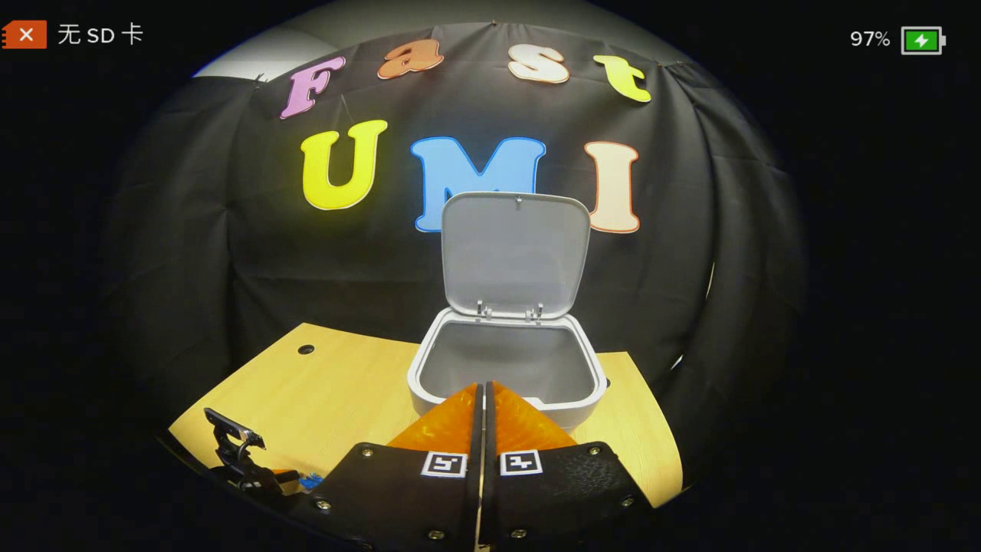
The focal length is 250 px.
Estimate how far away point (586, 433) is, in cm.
37.2
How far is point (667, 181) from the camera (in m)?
0.503
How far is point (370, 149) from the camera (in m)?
0.496
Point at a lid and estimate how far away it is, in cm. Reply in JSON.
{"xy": [516, 234], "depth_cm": 30.1}
